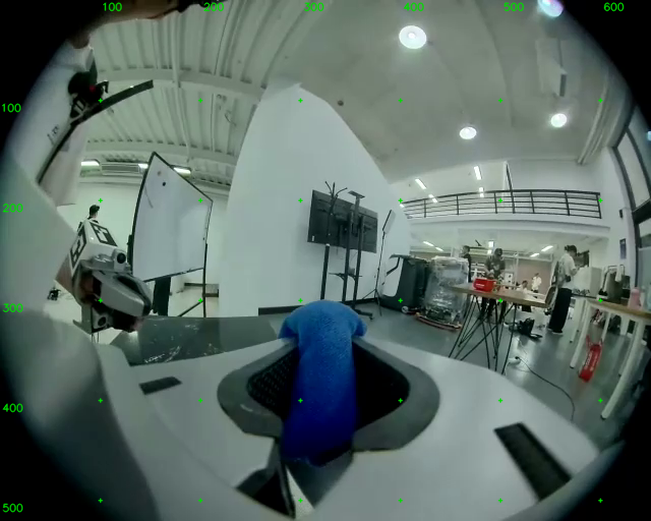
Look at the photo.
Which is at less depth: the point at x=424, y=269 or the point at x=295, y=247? The point at x=295, y=247 is the nearer one.
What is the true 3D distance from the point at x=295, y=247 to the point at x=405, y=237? About 9.6 feet, straight-line.
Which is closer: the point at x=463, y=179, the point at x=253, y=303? It's the point at x=253, y=303.
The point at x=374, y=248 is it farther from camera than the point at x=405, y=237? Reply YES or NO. NO
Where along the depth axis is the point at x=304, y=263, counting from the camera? Depth: 7.0 feet.
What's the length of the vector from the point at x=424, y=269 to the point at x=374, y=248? ~3.8 feet
